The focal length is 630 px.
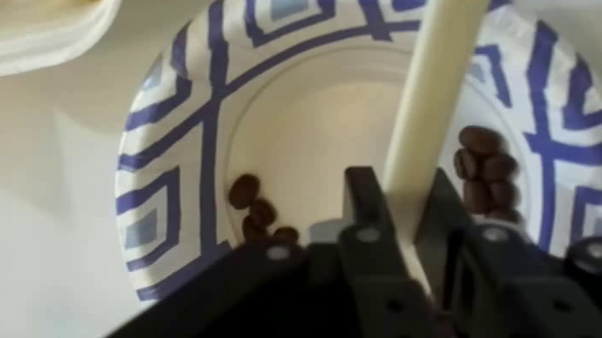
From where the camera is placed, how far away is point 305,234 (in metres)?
0.216

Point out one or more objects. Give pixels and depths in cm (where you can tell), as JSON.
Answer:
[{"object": "bowl", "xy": [590, 152]}, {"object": "white spoon", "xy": [444, 63], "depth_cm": 13.9}]

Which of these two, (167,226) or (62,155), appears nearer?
(167,226)

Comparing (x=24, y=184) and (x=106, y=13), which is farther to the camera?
(x=24, y=184)

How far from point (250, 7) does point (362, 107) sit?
55 mm

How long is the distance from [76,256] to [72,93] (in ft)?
0.220

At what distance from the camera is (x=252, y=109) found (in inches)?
8.01

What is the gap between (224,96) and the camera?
0.190 meters

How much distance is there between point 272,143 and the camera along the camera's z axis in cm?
21.2

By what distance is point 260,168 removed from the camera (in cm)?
21.6

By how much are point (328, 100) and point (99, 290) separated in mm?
125

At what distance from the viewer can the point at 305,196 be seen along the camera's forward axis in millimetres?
213

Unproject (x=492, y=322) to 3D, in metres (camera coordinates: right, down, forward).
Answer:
(0.033, 0.027, 0.113)

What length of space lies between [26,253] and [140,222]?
0.302 ft

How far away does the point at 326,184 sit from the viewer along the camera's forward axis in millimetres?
209

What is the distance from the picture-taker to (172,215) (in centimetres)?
19.9

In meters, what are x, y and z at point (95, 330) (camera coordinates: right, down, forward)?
(-0.085, 0.067, 0.259)

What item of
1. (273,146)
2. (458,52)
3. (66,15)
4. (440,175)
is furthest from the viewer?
(273,146)
